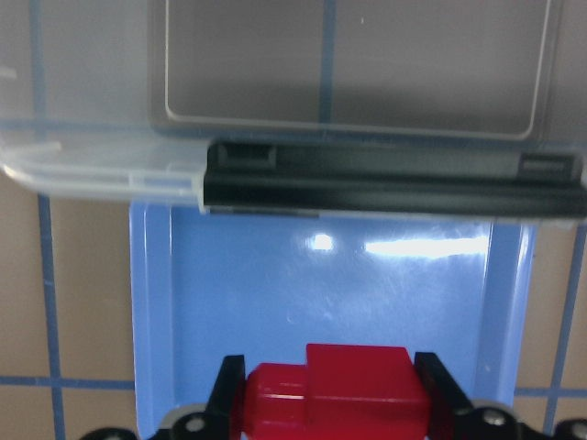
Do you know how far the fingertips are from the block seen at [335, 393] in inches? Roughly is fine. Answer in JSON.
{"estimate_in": 1}
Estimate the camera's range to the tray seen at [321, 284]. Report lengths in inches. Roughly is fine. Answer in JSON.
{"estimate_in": 15}
